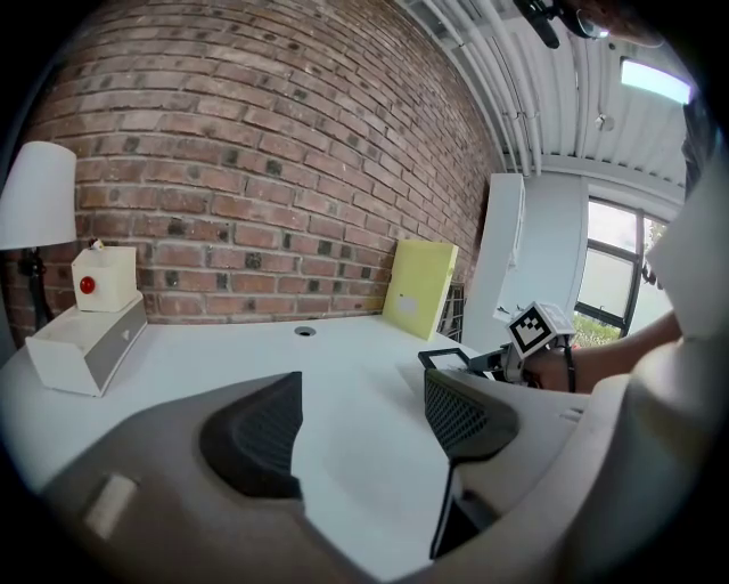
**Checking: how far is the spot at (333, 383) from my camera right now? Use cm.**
28.4

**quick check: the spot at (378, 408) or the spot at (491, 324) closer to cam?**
spot at (378, 408)

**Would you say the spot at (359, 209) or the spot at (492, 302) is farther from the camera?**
spot at (492, 302)

